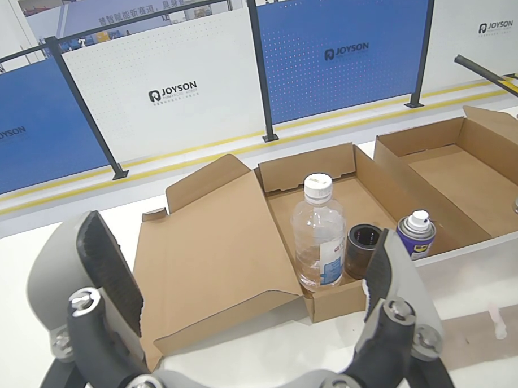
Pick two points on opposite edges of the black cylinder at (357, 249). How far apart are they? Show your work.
Actual size ≈ 8.1 cm
Edge pixels: (348, 274), (368, 224)
Size in the image = sqrt((368 - 348)^2 + (274 - 224)^2) = 54 px
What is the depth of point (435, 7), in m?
2.059
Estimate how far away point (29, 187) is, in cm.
260.7
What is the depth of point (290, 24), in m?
2.038
